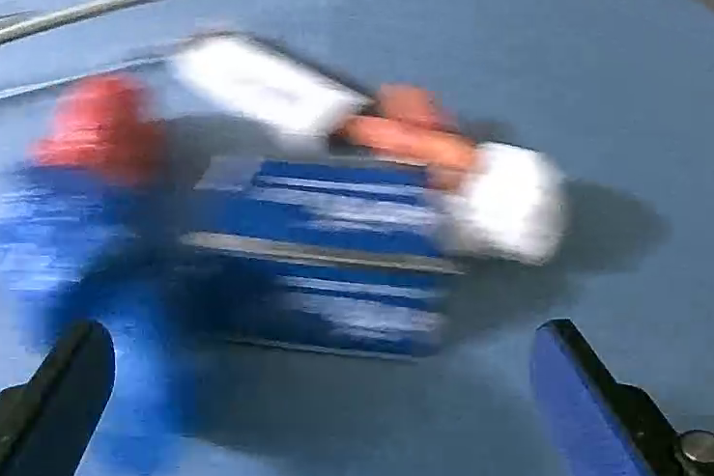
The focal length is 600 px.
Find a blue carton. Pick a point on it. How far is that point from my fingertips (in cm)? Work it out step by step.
Where the fingertips would meet: pixel (316, 321), depth ≈ 13.1 cm
Blue carton: pixel (321, 255), depth ≈ 21.4 cm
Forward = object depth − fingertip depth = 21.4 − 13.1 = 8.3 cm
Right of the fingertips ≈ 0.2 cm
Down from the fingertips ≈ -0.2 cm
Total distance = √(forward² + right² + down²) = √(8.3² + 0.2² + (-0.2)²) = 8.3 cm
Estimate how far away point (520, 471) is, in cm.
18.6
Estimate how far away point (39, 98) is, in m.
0.344
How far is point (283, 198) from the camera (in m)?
0.234
